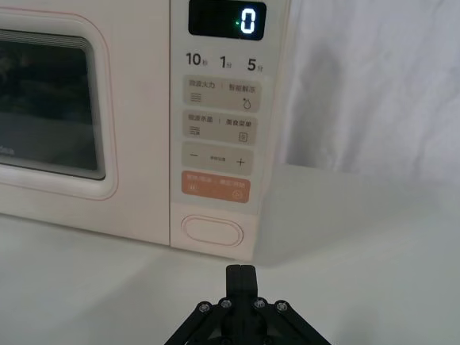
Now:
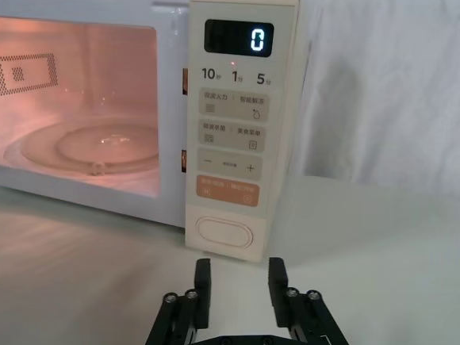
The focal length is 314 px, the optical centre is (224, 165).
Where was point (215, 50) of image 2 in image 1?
[201, 32]
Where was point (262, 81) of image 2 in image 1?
[253, 67]
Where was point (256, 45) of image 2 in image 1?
[247, 27]
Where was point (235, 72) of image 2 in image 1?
[223, 57]
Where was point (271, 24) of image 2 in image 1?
[263, 4]
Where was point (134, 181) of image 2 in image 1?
hidden
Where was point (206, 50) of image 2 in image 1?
[191, 32]
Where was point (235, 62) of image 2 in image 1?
[224, 46]
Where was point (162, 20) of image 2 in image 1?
out of view
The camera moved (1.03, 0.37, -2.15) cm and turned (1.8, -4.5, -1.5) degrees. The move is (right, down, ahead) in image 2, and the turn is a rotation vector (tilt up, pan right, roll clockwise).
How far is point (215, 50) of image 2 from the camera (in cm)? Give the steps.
Same point in image 1: (201, 32)
Lens distortion: small
With the camera's turn undone = (201, 32) rotated by (-1.8, 4.5, 1.5) degrees = (229, 44)
Shift in x = 229 − 215 = 14 px
Pixels from centre = 229 − 224 = 5 px
Depth = (focal length × move right − pixels from centre × move ahead) ÷ shift = (314 × 1.03 − 5 × (-2.15)) ÷ 14 = (323.42 − (-10.75)) ÷ 14 = 334.17 ÷ 14 = 23.9 cm
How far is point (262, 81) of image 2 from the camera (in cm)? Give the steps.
Same point in image 1: (253, 67)
Lens distortion: small
With the camera's turn undone = (253, 67) rotated by (-1.8, 4.5, 1.5) degrees = (280, 78)
Shift in x = 280 − 262 = 18 px
Pixels from centre = 280 − 224 = 56 px
Depth = (focal length × move right − pixels from centre × move ahead) ÷ shift = (314 × 1.03 − 56 × (-2.15)) ÷ 18 = (323.42 − (-120.4)) ÷ 18 = 443.82 ÷ 18 = 24.7 cm
